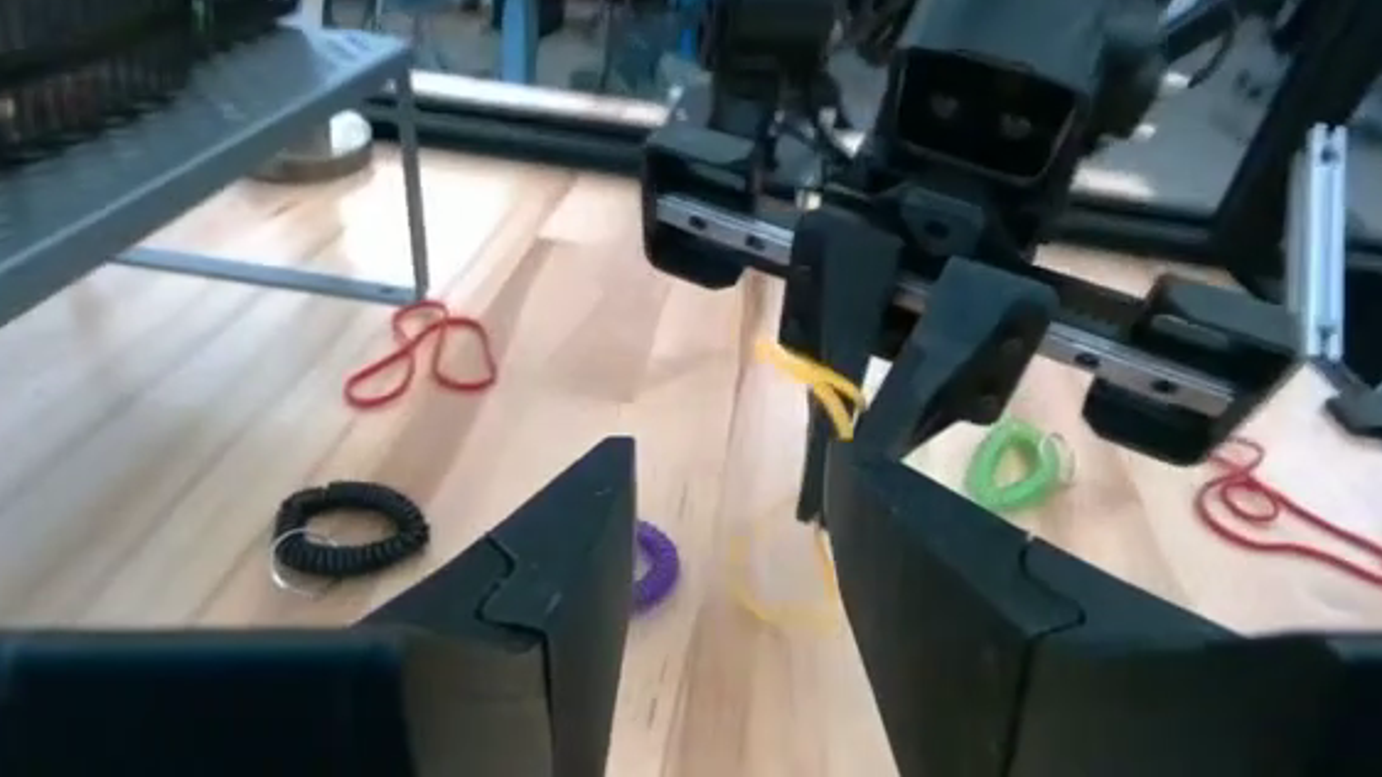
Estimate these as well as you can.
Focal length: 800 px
Q: At a 10 centimeters opening, is the black coil at pixel <325, 559> narrow enough for the gripper fingers?
A: yep
Q: In terms of the image's left and right, which way does the black coil at pixel <325, 559> go to reach the purple coil at pixel <652, 583>?
A: right
